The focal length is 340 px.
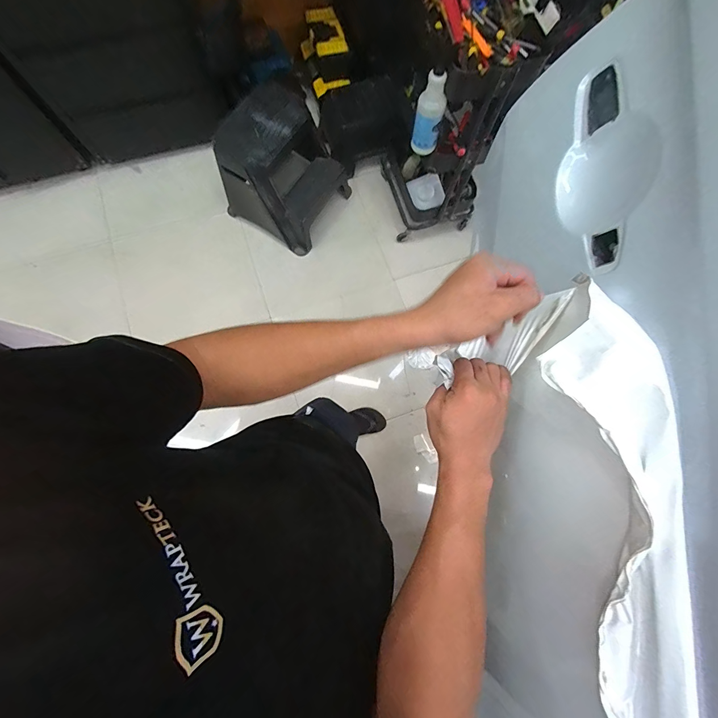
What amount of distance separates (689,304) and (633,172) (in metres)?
0.16

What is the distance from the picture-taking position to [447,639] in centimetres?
28.2

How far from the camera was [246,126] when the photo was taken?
128.8 cm

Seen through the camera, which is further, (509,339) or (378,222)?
(378,222)

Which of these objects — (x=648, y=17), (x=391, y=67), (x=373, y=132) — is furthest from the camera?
(x=373, y=132)

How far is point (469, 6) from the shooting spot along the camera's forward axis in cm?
105.5

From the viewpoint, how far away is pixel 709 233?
298 millimetres

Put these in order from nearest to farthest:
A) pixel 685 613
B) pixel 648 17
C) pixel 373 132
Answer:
1. pixel 685 613
2. pixel 648 17
3. pixel 373 132

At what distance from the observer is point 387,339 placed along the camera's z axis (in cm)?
32.3

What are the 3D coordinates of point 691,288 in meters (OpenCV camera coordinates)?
(0.295, -0.063, 0.302)

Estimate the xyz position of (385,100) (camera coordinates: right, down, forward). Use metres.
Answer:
(0.124, -1.183, 1.560)

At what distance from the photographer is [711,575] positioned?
0.855 ft

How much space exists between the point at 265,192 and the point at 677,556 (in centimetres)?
161.3

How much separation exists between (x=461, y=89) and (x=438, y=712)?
1.31 m

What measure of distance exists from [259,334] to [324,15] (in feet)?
6.76

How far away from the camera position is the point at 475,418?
0.37m

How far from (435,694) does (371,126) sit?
194.1cm

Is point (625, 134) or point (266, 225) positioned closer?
point (625, 134)

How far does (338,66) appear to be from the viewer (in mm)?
1745

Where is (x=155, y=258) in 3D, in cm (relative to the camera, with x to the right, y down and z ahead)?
(-112.4, -55.6, 187.9)

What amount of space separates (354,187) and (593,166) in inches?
60.78

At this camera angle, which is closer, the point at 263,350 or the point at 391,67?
the point at 263,350

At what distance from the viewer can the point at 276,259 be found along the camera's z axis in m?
1.74
